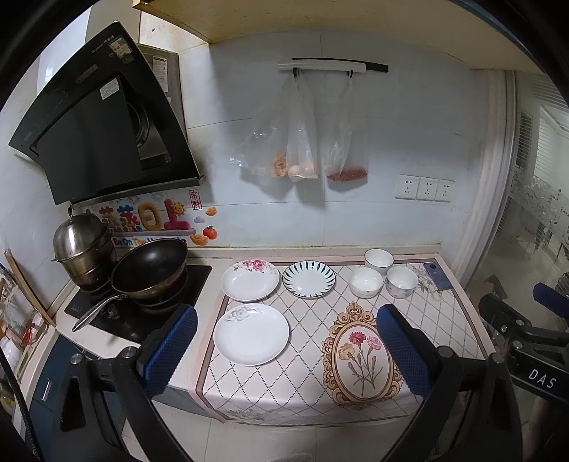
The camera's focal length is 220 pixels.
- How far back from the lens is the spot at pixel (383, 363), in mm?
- approximately 465 millimeters
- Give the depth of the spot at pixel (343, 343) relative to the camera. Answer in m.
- approximately 0.533 meters
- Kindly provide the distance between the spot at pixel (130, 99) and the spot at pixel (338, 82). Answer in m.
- approximately 0.588 meters
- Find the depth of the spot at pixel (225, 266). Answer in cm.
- approximately 82.8 centimeters
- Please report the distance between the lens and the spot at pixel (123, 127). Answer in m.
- approximately 0.379 meters
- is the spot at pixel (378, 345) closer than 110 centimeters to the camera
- yep
